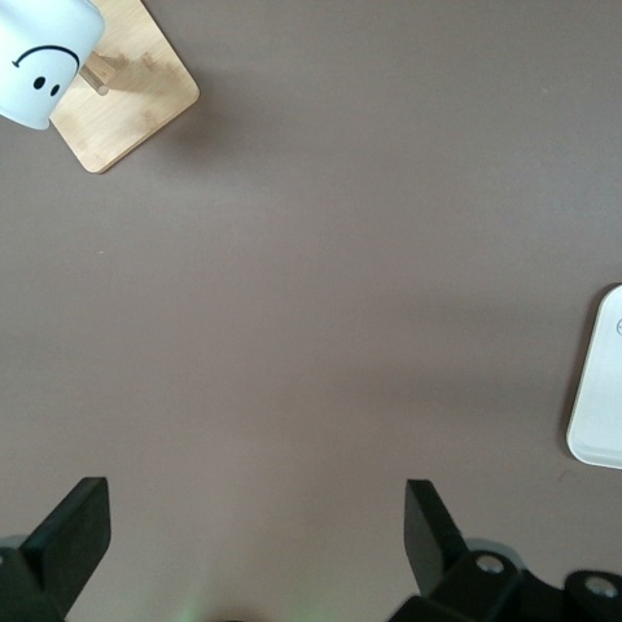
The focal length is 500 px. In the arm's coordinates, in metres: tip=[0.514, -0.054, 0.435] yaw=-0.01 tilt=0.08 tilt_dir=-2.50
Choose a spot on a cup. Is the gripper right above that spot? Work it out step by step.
Cup: at (7, 58)
Spot straight below the gripper: (305, 317)
Error right in the picture: about -0.168 m
Error up in the picture: about 0.200 m
Picture right, in the arm's axes = (cos(yaw), sin(yaw)) = (cos(-0.01), sin(-0.01)) = (1.000, -0.010)
Picture up, in the arm's axes = (-sin(yaw), cos(yaw)) = (0.010, 1.000)
Move = error right * picture right + error up * picture up = -0.168 * (1.000, -0.010) + 0.200 * (0.010, 1.000) = (-0.166, 0.202) m
Target = tip + move = (0.514, -0.054) + (-0.166, 0.202) = (0.348, 0.148) m
Distance to move = sqrt((-0.166)^2 + 0.202^2) = 0.261 m
Lined up (within 0.02 m)? 0.261 >= 0.02, so no
